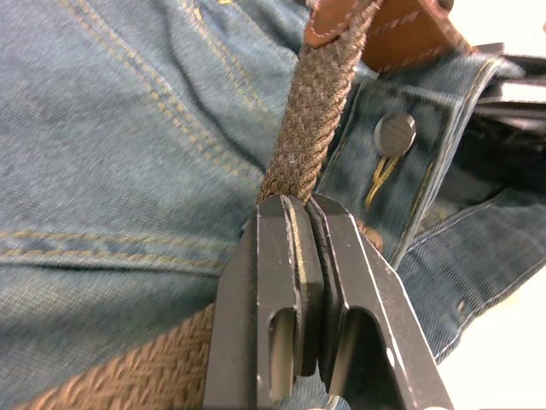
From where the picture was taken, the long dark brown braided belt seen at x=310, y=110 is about 8.9 cm away.
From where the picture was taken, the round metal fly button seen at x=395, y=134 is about 10.8 cm away.
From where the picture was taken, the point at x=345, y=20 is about 8.2 cm away.
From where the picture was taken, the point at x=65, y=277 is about 9.2 cm away.
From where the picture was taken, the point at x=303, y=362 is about 6.4 cm away.
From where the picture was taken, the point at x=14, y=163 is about 10.5 cm away.
